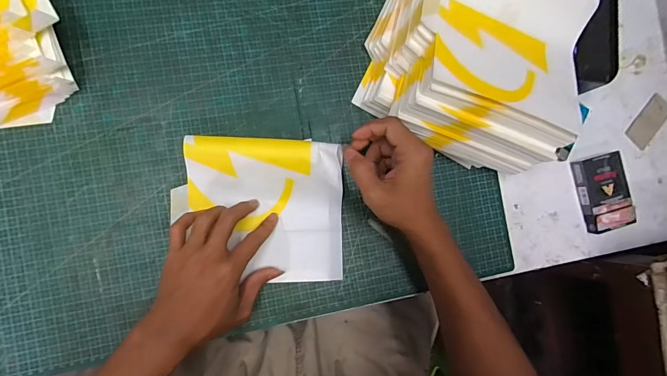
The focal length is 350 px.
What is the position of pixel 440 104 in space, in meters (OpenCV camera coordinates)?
(0.106, -0.082, 0.363)

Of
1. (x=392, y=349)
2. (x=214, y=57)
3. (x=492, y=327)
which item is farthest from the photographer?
(x=392, y=349)

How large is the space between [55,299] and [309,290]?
270 mm

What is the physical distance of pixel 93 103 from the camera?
14.73 inches

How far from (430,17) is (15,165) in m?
0.46

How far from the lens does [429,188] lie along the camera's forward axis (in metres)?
0.37

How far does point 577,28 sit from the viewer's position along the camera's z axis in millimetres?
432

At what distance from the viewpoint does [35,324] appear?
349 millimetres

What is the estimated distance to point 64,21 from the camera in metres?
0.37

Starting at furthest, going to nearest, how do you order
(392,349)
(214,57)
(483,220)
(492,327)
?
1. (392,349)
2. (483,220)
3. (214,57)
4. (492,327)

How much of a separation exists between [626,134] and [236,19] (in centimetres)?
55.4

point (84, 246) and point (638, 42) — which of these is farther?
point (638, 42)

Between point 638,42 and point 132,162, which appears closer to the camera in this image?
point 132,162

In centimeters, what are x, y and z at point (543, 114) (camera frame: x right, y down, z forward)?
(23.5, -8.1, 41.4)

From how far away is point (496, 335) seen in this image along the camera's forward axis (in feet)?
1.19

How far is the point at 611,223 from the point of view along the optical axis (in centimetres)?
48.4

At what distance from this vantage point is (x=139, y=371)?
0.31 meters

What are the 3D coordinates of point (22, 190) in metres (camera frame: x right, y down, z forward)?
(-0.326, 0.002, 0.355)

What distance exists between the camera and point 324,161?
391 mm

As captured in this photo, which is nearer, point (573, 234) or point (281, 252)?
point (281, 252)

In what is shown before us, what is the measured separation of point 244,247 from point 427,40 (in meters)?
0.28

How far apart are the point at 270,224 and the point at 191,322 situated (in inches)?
5.04

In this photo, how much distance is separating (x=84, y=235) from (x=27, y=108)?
141 mm
